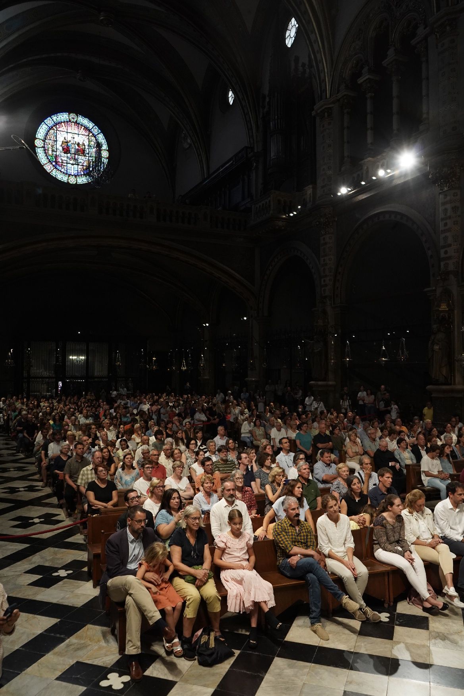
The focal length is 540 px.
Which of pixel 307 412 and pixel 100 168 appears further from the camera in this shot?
pixel 100 168

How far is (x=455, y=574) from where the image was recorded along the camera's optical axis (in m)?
5.88

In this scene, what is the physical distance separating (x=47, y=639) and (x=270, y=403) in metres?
11.6

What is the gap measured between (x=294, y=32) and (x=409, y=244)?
9.21 metres

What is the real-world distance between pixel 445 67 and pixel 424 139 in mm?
1685

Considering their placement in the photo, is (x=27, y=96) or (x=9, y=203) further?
(x=27, y=96)

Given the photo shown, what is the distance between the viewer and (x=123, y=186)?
1160 inches

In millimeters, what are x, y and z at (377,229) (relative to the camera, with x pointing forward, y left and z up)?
(16703, -4476, 3653)

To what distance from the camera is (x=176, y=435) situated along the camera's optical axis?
1042 cm

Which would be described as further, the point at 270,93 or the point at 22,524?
the point at 270,93

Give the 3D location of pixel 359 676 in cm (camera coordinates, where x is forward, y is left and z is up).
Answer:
(409, -96, -247)

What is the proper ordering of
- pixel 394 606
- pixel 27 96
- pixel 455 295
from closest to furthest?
pixel 394 606 → pixel 455 295 → pixel 27 96

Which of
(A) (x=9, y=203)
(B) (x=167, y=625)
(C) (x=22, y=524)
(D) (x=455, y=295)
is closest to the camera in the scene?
(B) (x=167, y=625)

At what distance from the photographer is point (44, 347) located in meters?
29.4

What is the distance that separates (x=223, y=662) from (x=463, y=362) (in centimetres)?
1046

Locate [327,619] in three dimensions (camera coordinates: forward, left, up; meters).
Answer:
(5.07, -0.89, -2.53)

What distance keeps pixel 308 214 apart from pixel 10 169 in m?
16.3

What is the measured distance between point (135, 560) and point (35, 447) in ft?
29.5

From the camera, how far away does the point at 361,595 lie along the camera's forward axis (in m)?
5.24

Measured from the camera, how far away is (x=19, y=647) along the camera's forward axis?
4.52 metres

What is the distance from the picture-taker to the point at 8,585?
19.0 ft

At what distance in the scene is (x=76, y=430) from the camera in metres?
12.5

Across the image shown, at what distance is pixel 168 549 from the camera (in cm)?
510
